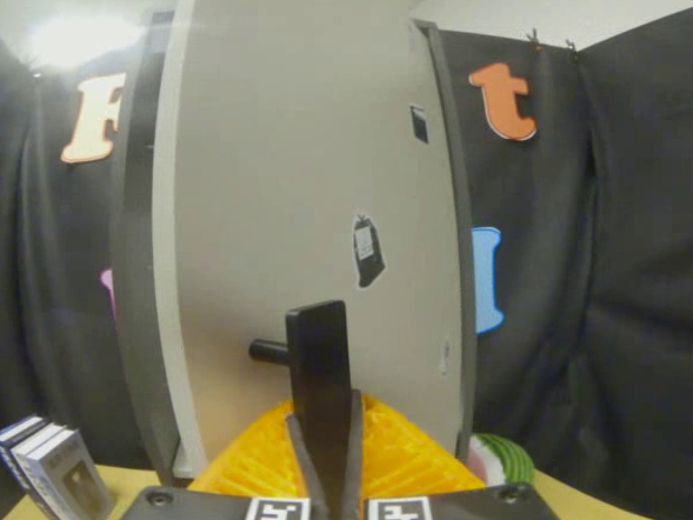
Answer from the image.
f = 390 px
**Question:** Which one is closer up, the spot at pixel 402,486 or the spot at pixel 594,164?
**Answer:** Pretty sure it's the spot at pixel 402,486.

